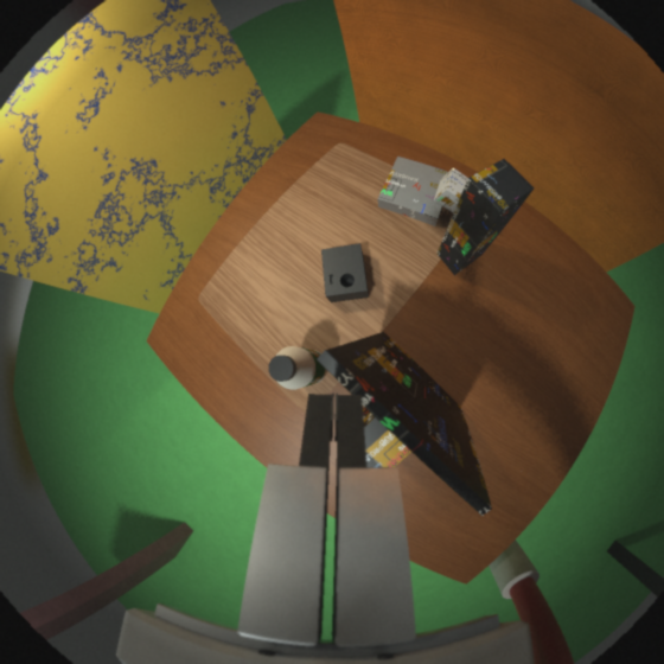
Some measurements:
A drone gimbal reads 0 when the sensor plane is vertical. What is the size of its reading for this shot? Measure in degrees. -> 77
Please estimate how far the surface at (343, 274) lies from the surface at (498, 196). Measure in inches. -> 9
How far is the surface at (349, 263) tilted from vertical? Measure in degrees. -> 90
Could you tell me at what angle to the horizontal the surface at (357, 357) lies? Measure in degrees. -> 77
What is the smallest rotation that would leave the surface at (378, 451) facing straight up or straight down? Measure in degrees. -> 0
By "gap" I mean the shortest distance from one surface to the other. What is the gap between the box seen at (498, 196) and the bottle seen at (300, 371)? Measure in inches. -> 10
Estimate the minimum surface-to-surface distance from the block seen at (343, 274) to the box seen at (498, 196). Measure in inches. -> 5
